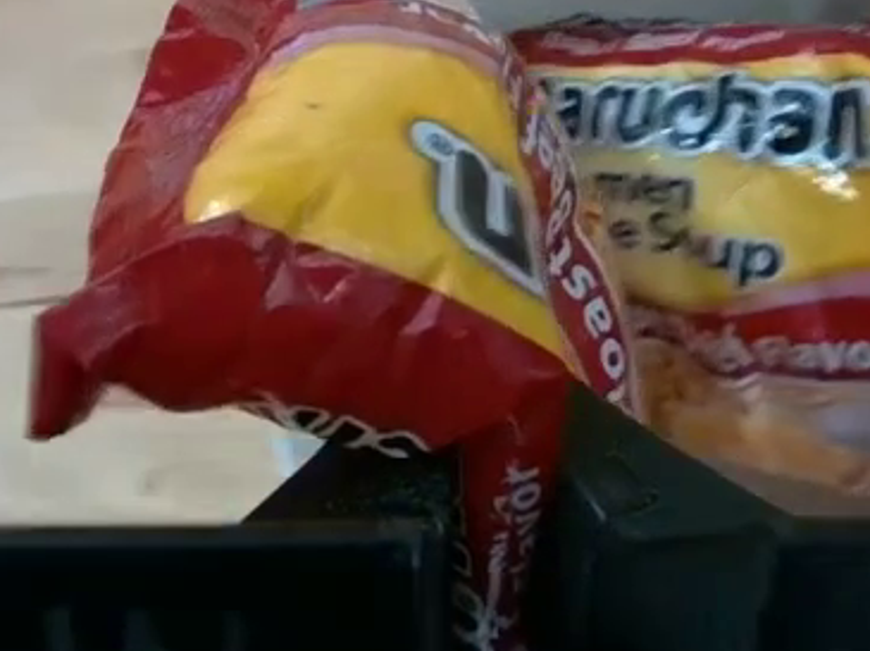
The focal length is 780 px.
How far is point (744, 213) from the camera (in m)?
0.125
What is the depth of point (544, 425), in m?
0.071
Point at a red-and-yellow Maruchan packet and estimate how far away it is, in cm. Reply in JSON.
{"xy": [763, 134], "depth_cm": 12.4}
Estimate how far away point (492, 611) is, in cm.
7.5
